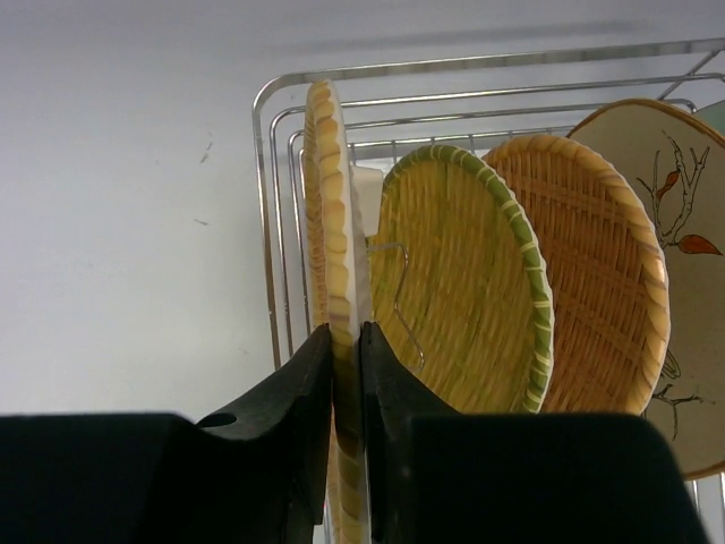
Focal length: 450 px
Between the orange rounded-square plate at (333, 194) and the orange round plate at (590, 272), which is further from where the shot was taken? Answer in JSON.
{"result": "orange round plate"}
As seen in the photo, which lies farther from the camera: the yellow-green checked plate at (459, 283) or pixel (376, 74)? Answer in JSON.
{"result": "pixel (376, 74)"}
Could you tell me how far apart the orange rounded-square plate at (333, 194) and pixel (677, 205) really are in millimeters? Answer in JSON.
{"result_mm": 181}
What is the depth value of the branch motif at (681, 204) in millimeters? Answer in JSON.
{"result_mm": 213}
